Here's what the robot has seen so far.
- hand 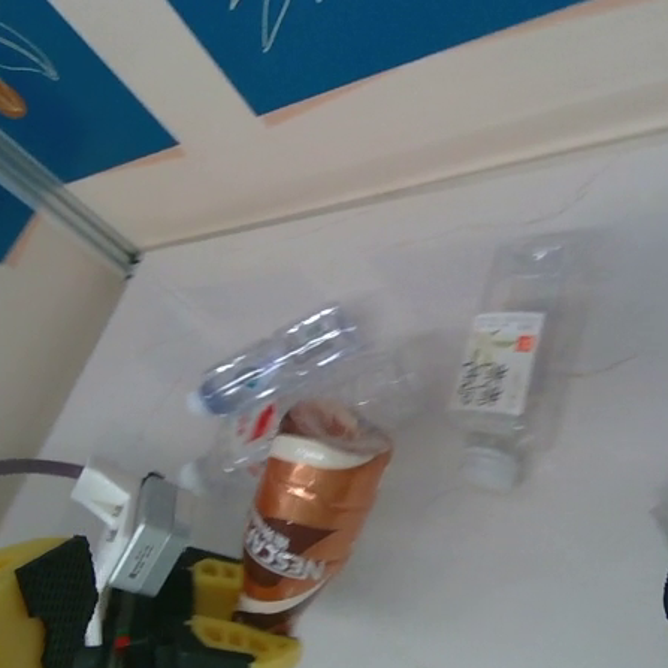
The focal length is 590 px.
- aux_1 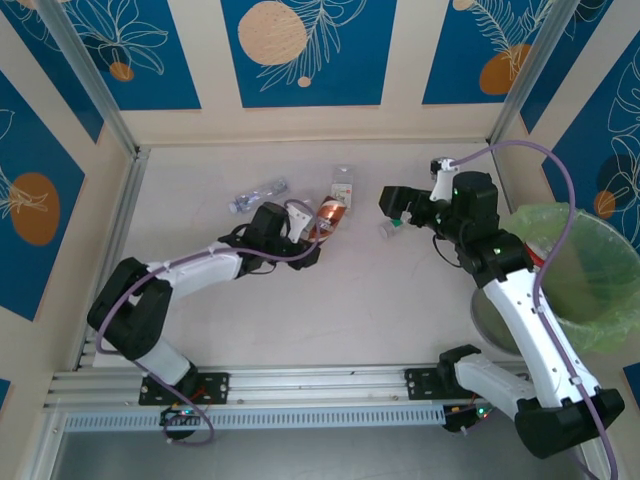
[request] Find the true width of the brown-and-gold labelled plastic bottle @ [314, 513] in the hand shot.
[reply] Somewhere near 54 mm.
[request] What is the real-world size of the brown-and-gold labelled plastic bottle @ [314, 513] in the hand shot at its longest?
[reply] Roughly 124 mm at its longest.
